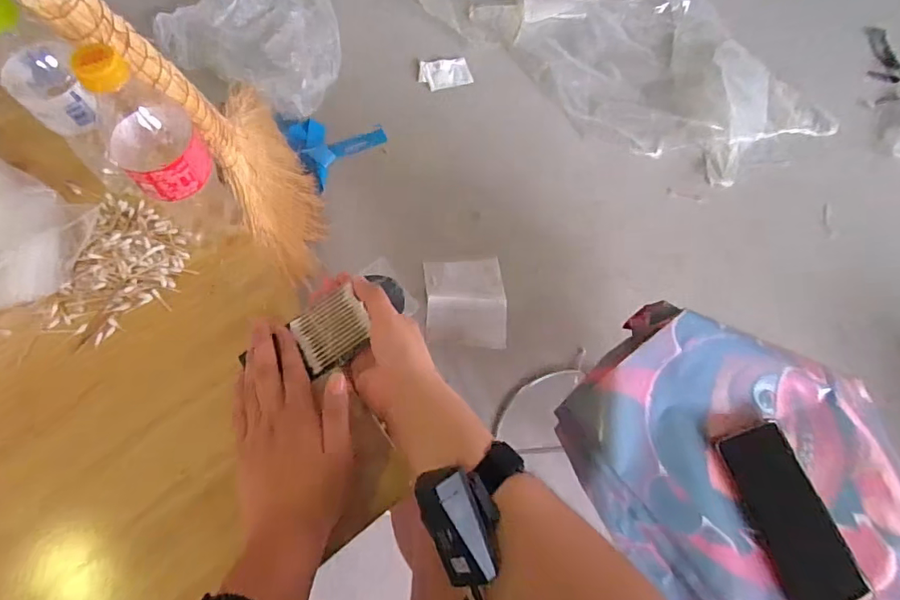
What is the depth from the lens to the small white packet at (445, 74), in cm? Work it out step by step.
Edge pixels: (417, 79), (471, 73)
True span parallel to the image plane ≈ 14.2 cm
Span in pixels = √((471 - 417)² + (79 - 73)²) = 54 px
Focal length ≈ 490 px
Distance from the camera = focal length · true span / span in pixels = 490 · 14.2 / 54 = 128.9 cm
